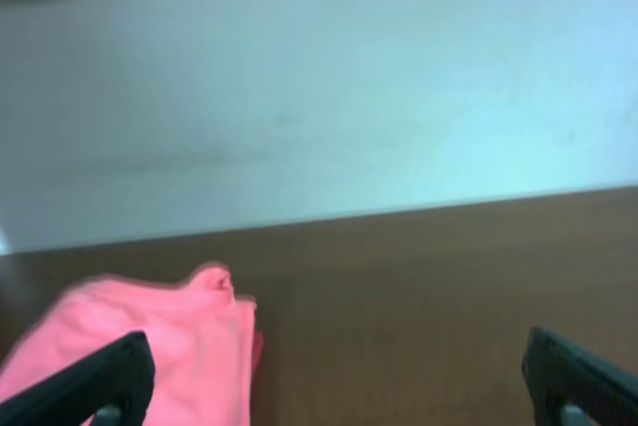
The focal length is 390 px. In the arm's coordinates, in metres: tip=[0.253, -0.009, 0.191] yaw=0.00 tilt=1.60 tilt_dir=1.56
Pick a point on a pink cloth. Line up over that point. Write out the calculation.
Pink cloth: at (194, 320)
Going straight down, the gripper lands: below the picture
Offset right in the picture: about -0.136 m
Offset up in the picture: about 0.186 m
Picture right, in the arm's axes = (cos(yaw), sin(yaw)) = (cos(0.00), sin(0.00)) = (1.000, 0.000)
Picture up, in the arm's axes = (-sin(yaw), cos(yaw)) = (0.000, 1.000)
Move = offset right * picture right + offset up * picture up = -0.136 * (1.000, 0.000) + 0.186 * (0.000, 1.000) = (-0.136, 0.186) m
Target = tip + move = (0.253, -0.009) + (-0.136, 0.186) = (0.117, 0.177) m
Distance to move = sqrt((-0.136)^2 + 0.186^2) = 0.230 m
Lined up already (within 0.02 m)? 0.230 >= 0.02, so no
